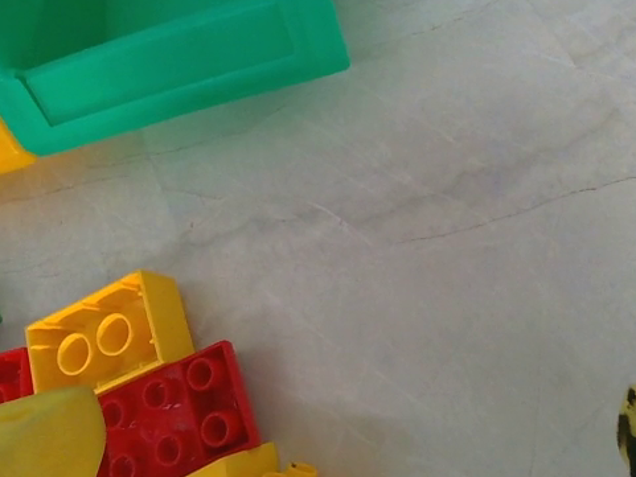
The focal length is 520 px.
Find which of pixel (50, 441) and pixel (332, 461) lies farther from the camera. pixel (332, 461)
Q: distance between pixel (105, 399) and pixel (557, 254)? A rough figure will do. around 0.15m
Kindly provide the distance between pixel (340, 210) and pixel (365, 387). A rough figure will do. around 0.06m
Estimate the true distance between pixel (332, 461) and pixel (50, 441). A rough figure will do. around 0.09m
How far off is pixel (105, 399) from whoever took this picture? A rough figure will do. around 0.17m
